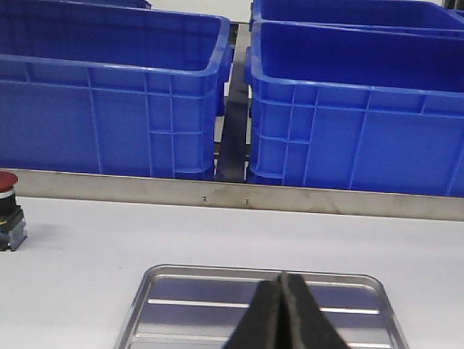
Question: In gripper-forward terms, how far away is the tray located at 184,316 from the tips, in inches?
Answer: around 9.2in

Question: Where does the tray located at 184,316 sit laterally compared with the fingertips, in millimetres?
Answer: left: 83mm

